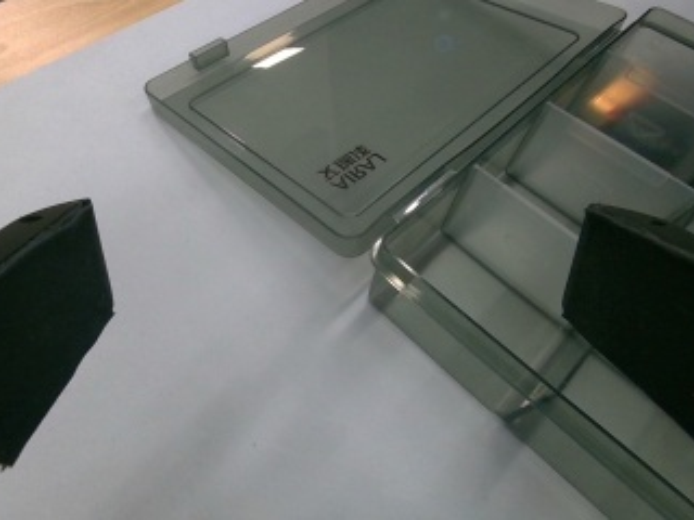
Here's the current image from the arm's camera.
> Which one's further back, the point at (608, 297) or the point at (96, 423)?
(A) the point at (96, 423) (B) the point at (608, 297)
A
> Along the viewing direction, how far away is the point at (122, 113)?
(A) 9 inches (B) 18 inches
A
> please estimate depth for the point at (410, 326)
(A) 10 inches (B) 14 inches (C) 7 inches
C
